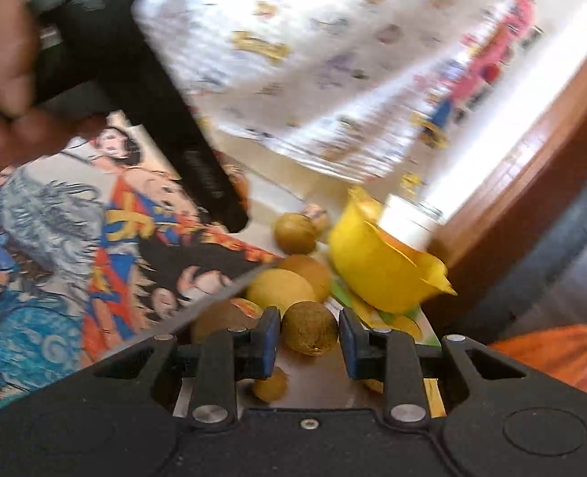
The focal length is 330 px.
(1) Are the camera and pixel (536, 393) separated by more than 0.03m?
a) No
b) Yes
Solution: b
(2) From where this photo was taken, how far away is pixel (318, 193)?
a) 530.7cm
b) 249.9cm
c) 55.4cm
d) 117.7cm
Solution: c
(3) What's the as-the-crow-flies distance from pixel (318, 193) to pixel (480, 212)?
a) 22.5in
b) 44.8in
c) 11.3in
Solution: c
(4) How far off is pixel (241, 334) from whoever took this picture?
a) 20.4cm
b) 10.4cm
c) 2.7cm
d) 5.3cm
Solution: b
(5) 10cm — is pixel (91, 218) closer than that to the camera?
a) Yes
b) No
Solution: b
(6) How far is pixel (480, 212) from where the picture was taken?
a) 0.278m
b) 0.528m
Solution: b
